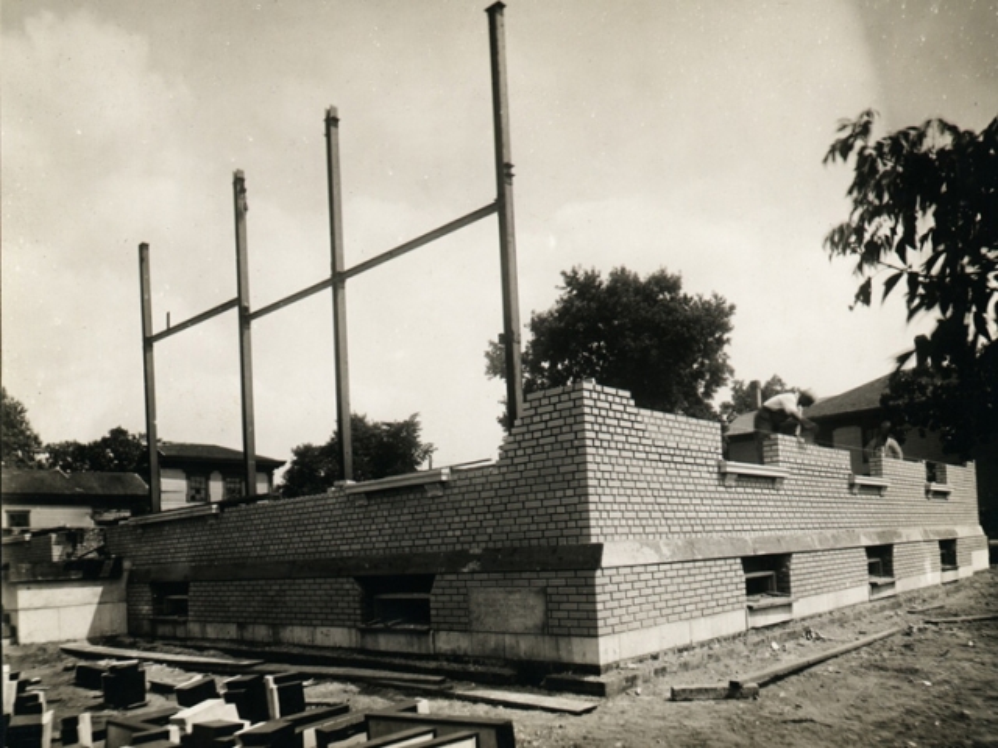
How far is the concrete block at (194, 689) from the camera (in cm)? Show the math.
Edges: (175, 698), (217, 684)
Physical size ≈ 38.7 cm
Size in the image = √((217 − 175)² + (698 − 684)²) = 44 px
Focal length ≈ 780 px
Distance from the camera = focal length × physical size / size in the image = 780 × 38.7 / 44 = 686.0 cm
